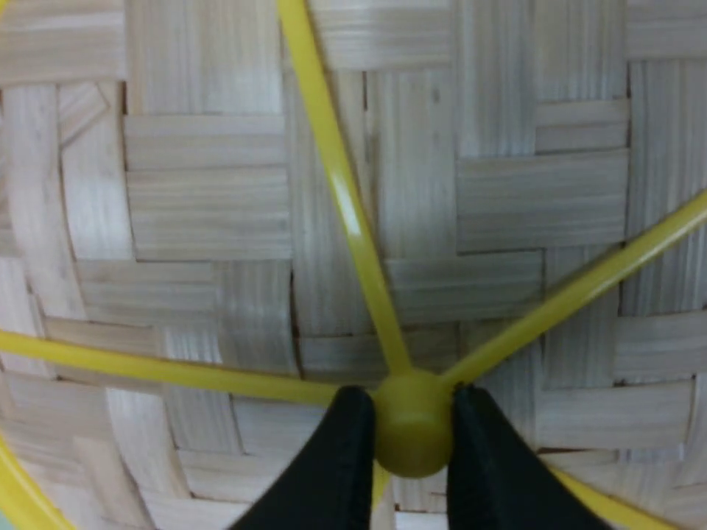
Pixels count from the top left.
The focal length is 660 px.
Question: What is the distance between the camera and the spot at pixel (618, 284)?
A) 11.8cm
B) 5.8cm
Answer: A

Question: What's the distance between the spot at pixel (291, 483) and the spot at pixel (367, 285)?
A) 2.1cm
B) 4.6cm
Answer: B

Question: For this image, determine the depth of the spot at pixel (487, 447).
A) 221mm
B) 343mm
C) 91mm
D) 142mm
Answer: C

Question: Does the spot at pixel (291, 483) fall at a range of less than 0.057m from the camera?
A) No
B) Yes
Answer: A

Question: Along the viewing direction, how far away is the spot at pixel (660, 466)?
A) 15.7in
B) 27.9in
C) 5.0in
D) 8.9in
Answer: C

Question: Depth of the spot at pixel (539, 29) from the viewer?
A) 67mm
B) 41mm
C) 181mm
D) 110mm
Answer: D

